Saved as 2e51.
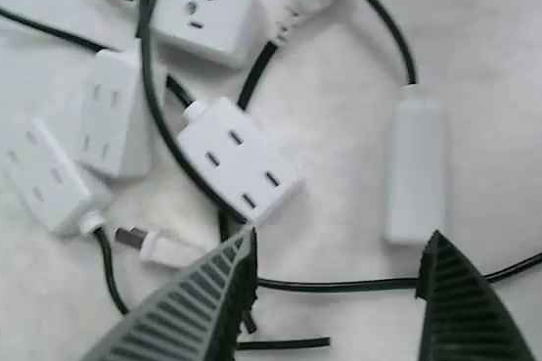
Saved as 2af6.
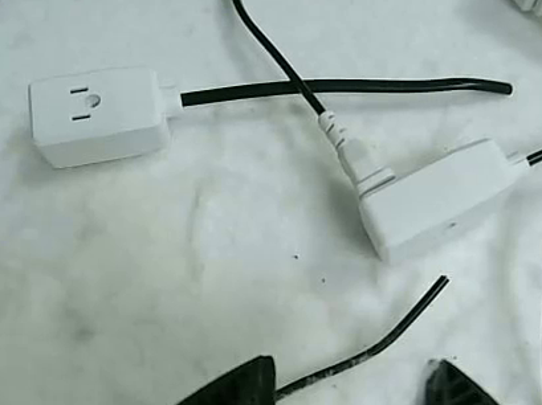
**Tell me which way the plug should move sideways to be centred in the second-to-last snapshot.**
right

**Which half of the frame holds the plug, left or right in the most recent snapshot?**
left

